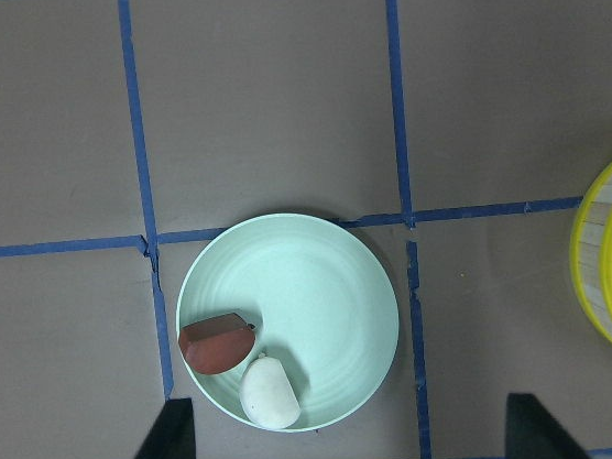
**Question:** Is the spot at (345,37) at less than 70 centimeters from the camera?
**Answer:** Yes.

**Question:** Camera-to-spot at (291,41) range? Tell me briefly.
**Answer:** Looks like 46.2 centimeters.

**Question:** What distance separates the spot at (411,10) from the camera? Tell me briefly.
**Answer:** 45.4 centimeters, roughly.

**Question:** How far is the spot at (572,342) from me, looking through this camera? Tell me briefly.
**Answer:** Estimated at 47.3 centimeters.

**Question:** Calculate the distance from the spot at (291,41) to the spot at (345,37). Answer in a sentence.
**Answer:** They're about 4.9 centimeters apart.

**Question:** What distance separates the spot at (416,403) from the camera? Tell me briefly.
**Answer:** 48.6 centimeters or so.

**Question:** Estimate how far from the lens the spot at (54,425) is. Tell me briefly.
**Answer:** About 50.6 centimeters.

